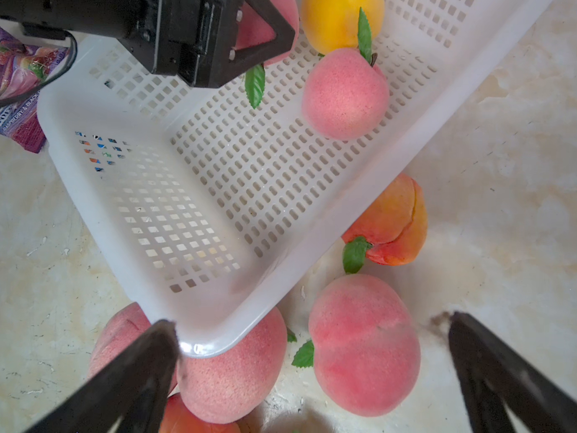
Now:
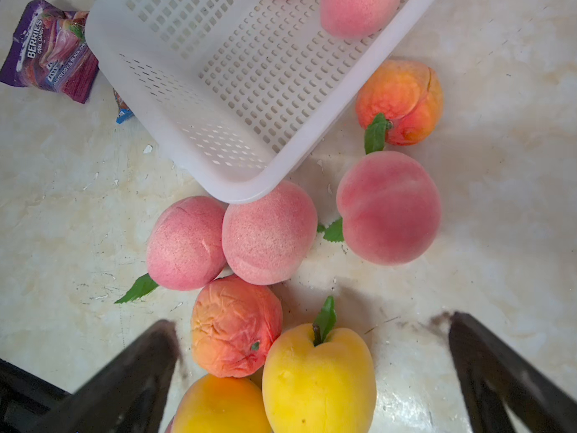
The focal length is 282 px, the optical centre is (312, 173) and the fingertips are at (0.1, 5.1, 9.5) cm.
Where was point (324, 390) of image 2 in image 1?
out of view
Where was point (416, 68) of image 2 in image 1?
[401, 192]
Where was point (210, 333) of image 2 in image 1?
out of view
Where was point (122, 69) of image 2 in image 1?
[72, 158]
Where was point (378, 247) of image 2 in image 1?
[350, 405]
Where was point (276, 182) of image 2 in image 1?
[239, 337]
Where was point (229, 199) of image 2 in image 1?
[186, 348]
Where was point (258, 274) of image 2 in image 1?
[215, 418]
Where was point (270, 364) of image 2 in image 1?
out of view
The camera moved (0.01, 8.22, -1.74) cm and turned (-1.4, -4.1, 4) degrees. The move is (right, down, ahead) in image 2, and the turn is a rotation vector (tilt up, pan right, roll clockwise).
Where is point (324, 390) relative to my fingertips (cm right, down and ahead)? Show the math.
Match in image 1: out of view, so can't triangulate
Depth ≈ 18.1 cm
Right of the camera ≈ 0.8 cm
Down from the camera ≈ 13.0 cm
From the fingertips = (right, down, depth) - fingertips = (0.8, 13.0, 18.1) - (0.1, 5.1, 9.5) = (0.7, 7.9, 8.6) cm
Between the fingers? no
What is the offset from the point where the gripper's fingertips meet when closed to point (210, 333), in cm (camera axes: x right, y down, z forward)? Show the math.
Match in image 1: out of view, so can't triangulate
Depth ≈ 20.8 cm
Right of the camera ≈ -7.5 cm
Down from the camera ≈ 11.0 cm
From the fingertips = (right, down, depth) - fingertips = (-7.5, 11.0, 20.8) - (0.1, 5.1, 9.5) = (-7.6, 5.9, 11.3) cm
Between the fingers? no
